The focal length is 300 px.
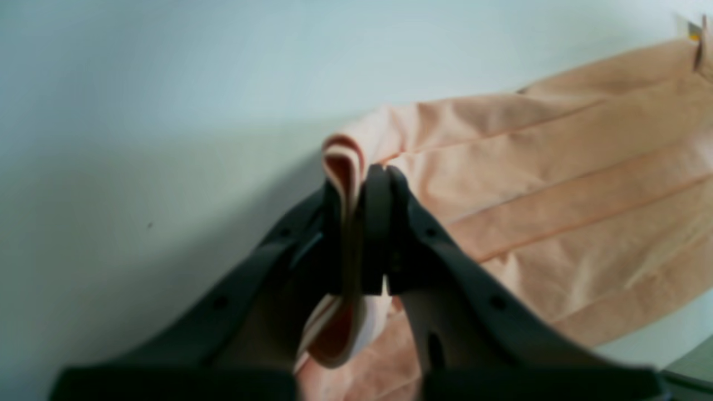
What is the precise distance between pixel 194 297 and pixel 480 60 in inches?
10.60

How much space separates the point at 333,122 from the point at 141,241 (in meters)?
0.152

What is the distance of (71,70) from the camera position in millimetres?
217

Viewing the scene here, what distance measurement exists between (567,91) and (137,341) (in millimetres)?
350

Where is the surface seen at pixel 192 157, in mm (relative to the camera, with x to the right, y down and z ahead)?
(-118, -32, 210)

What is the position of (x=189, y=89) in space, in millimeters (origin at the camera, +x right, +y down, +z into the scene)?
(-125, -82, 217)

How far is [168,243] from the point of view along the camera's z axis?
7.89 inches

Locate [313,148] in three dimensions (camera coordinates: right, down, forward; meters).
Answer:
(-0.034, -0.039, 0.214)

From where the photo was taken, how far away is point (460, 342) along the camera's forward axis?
65mm

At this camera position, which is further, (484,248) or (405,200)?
(484,248)

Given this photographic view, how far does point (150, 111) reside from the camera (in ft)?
0.701

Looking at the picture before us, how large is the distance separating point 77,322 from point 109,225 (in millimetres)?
64

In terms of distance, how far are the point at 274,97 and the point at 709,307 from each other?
0.364 metres

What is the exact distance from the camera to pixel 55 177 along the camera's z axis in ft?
0.668

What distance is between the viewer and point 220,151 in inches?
8.30

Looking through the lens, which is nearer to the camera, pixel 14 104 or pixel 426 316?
pixel 426 316

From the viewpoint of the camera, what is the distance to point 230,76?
21.9 cm

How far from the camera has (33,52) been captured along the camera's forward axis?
0.218 metres

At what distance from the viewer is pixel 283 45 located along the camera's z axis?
0.225 meters

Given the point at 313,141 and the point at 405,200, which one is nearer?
the point at 405,200

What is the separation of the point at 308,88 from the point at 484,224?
0.512ft
